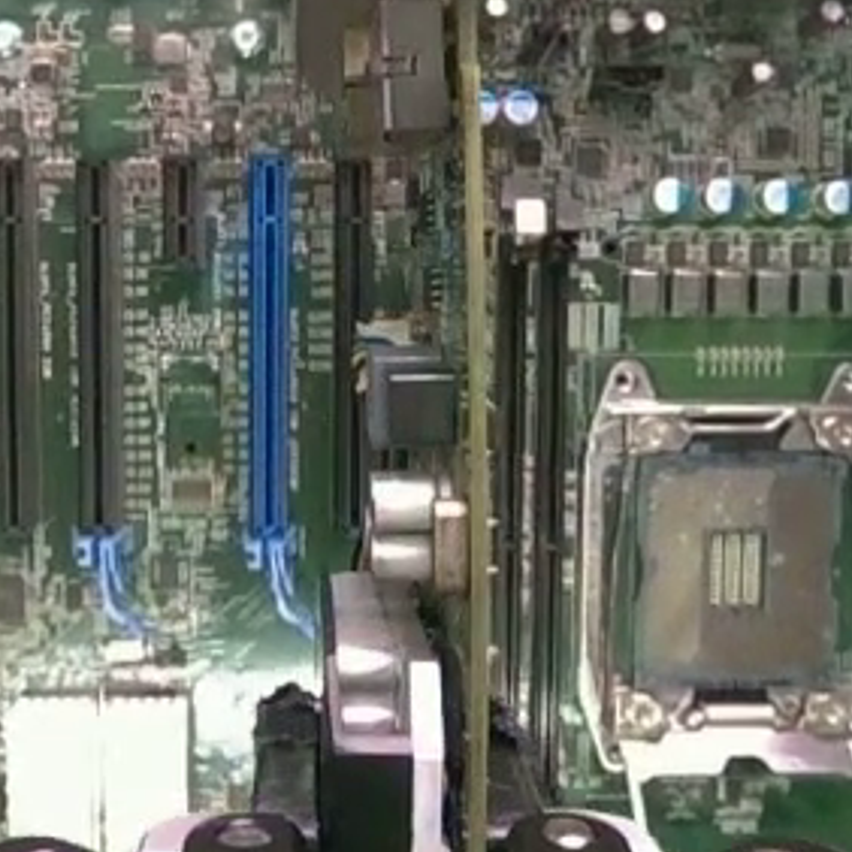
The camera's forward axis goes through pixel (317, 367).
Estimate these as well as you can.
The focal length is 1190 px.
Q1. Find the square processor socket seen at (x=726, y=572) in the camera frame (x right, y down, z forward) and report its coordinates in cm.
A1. (10.1, 5.1, 29.4)

